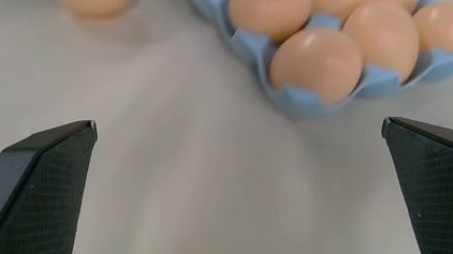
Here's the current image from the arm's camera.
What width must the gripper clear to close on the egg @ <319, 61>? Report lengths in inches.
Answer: The egg @ <319, 61> is roughly 1.6 in across.
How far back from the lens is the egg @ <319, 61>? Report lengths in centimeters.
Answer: The depth of the egg @ <319, 61> is 19.2 cm.
